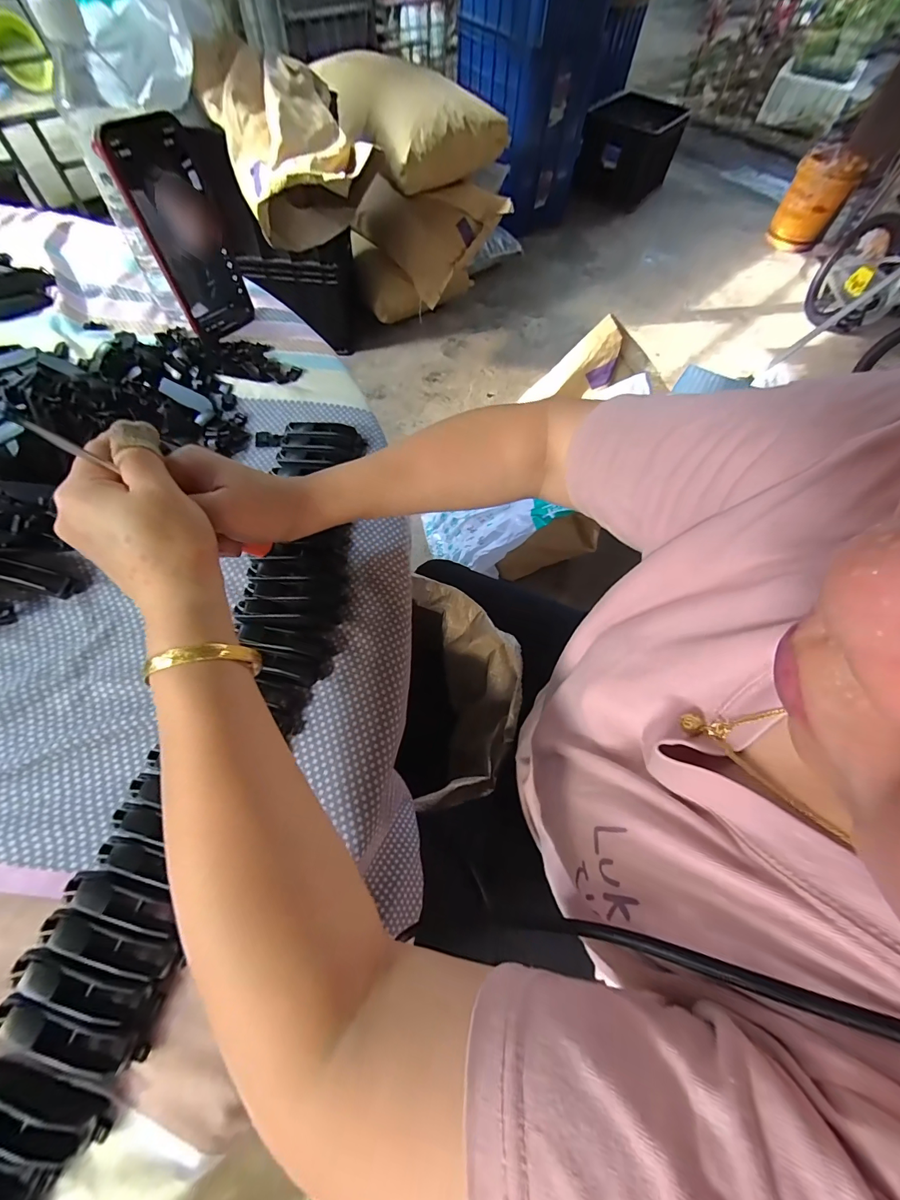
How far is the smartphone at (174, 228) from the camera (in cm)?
40.0
